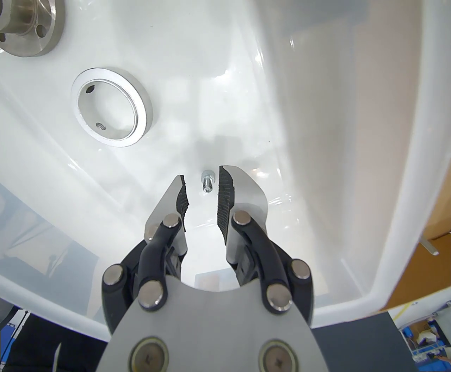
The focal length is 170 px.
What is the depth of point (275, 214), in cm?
17.4
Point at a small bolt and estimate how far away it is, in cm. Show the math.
Position in the image: (207, 181)
Edges: (208, 169), (208, 192)
Size in pixels = 192 - 169 = 23 px
Physical size ≈ 2.0 cm
Depth = focal length · physical size / size in pixels = 170 · 2.0 / 23 = 14.8 cm
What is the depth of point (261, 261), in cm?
6.8
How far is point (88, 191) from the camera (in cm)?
16.5
